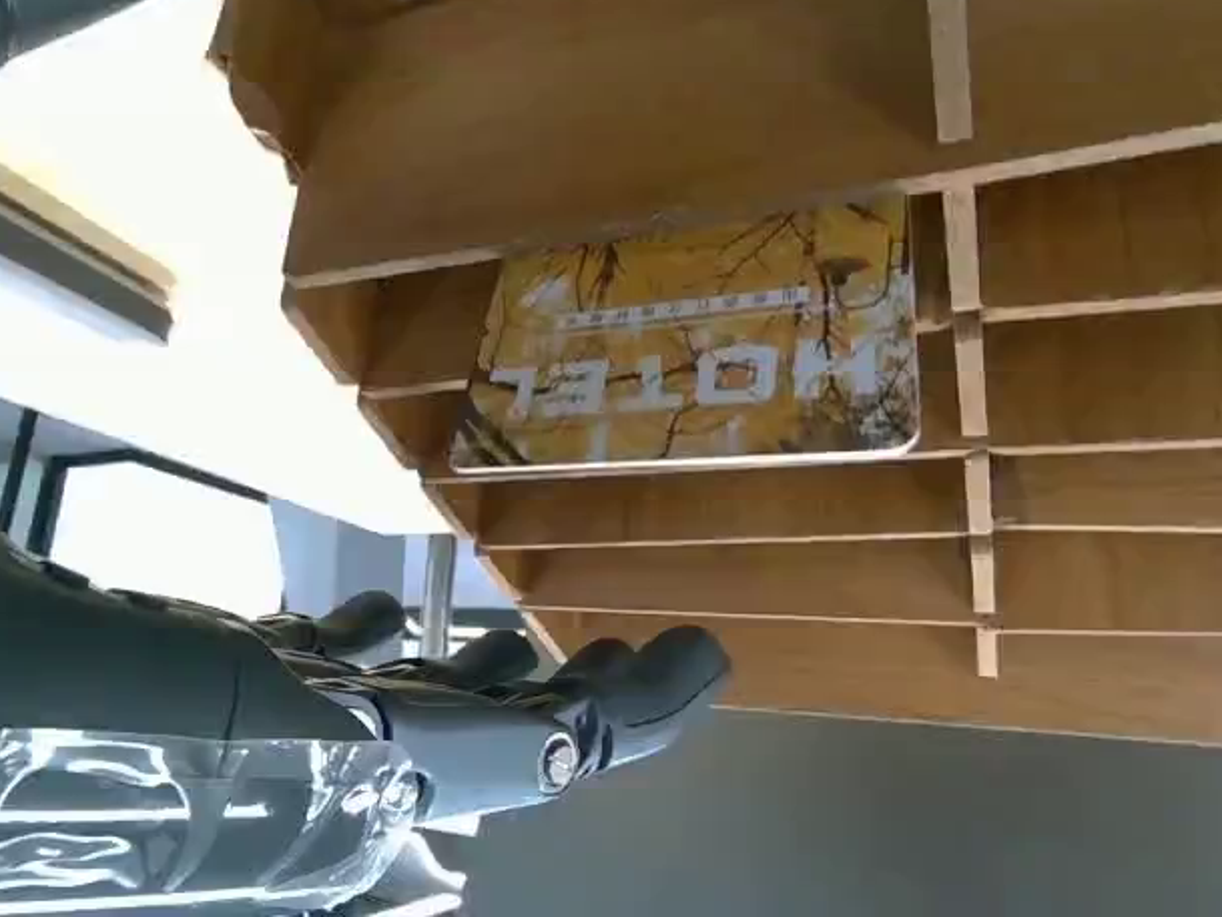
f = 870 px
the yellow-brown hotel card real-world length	2.0 inches
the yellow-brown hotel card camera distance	3.9 inches
